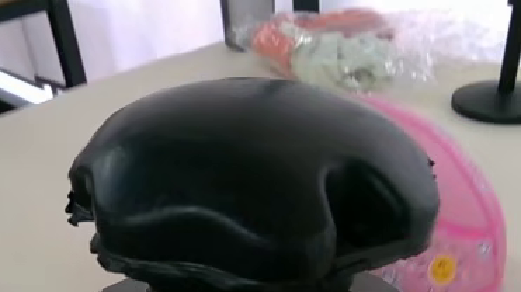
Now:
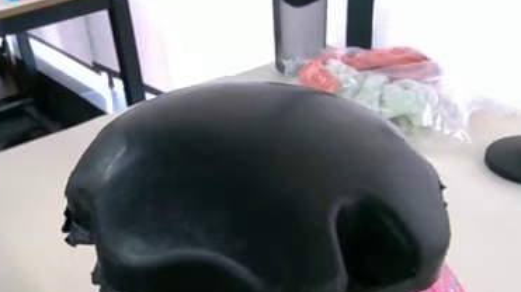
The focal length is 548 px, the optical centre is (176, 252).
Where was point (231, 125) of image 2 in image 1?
moved
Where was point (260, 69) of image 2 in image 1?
[212, 46]
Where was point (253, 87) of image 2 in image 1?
moved
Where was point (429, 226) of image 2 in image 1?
on the gripper
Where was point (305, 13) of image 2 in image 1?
out of view
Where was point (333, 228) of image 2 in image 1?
on the gripper
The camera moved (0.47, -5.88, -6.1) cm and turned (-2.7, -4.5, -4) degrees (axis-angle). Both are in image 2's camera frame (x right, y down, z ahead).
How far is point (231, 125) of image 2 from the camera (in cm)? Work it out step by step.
Match in image 1: it moved, so can't triangulate
Depth ≈ 6.5 cm
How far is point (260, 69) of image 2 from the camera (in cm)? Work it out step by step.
Match in image 1: (212, 46)
Lens distortion: small
Corrected for the turn = (212, 46) rotated by (2.7, 4.5, 4) degrees = (272, 19)
Disparity in y = 19 - 69 = -50 px
Pixels from centre = 19 - 252 = -233 px
Depth = (focal length * move down - pixels from centre * move ahead) / disparity = (548 * (-5.88) - (-233) * (-6.1)) / (-50) = (-3222.24 - 1421.3) / (-50) = -4643.54 / (-50) = 92.9 cm
